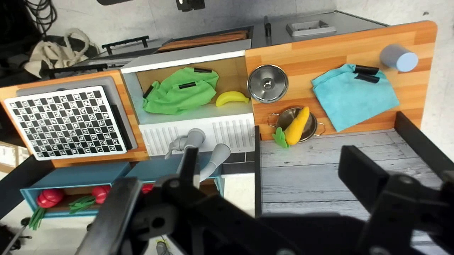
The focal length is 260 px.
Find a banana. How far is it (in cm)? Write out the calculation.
Location: (231, 96)
Edge pixels: (216, 100), (245, 96)
Size in the image = √((245 - 216)² + (100 - 96)²) = 29 px
Actual size ≈ 8.3 cm
Distance = focal length × actual size / size in the image = 260 × 8.3 / 29 = 74.4 cm
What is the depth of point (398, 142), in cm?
56.4
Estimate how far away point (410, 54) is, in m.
0.487
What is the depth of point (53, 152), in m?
0.804
